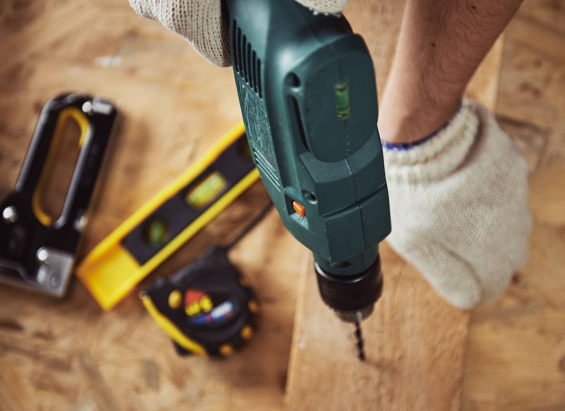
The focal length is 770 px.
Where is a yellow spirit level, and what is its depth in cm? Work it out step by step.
Pixel: (167, 219)
Opposite edges: (89, 290), (247, 148)
Span in the image = √((247 - 89)² + (290 - 148)²) = 212 px
Physical span ≈ 18.8 cm
Depth = focal length × physical span / span in the image = 770 × 18.8 / 212 = 68.3 cm
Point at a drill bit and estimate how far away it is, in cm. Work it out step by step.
Pixel: (359, 341)
Opposite edges: (356, 321), (362, 360)
Span in the image = √((362 - 356)² + (360 - 321)²) = 39 px
Physical span ≈ 2.7 cm
Depth = focal length × physical span / span in the image = 770 × 2.7 / 39 = 53.3 cm
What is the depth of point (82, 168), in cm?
70.8
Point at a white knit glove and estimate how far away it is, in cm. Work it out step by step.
Pixel: (461, 206)
Opposite edges: (462, 101), (468, 308)
Span in the image = √((468 - 462)² + (308 - 101)²) = 207 px
Physical span ≈ 13.6 cm
Depth = focal length × physical span / span in the image = 770 × 13.6 / 207 = 50.6 cm
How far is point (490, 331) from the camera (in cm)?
65.2
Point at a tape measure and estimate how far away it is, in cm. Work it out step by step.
Pixel: (206, 302)
Opposite edges: (174, 345), (272, 203)
Span in the image = √((272 - 174)² + (345 - 203)²) = 173 px
Physical span ≈ 14.5 cm
Depth = focal length × physical span / span in the image = 770 × 14.5 / 173 = 64.5 cm
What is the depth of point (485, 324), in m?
0.654
